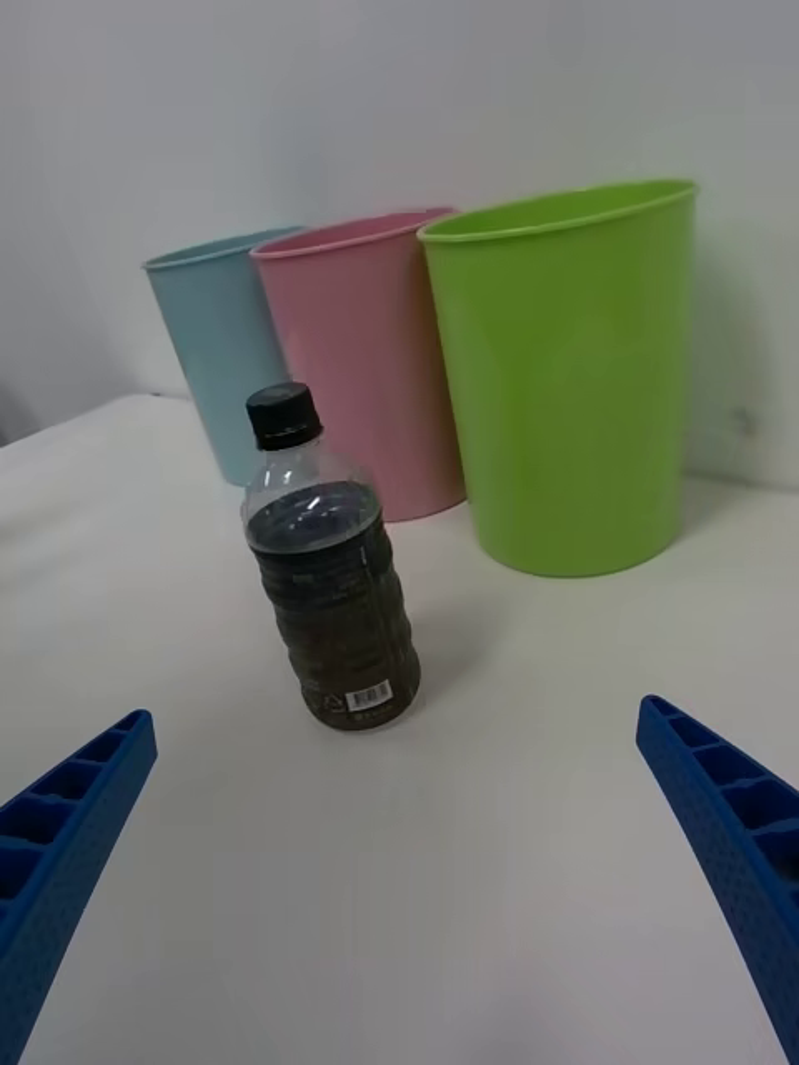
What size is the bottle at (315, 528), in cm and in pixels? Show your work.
True size ≈ 18.3 cm
Endpoints: (269, 387), (380, 722)
Size in the image = √((380 - 269)² + (722 - 387)²) = 353 px
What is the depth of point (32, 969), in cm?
8.8
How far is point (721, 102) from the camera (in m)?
0.394
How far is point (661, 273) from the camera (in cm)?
35.1
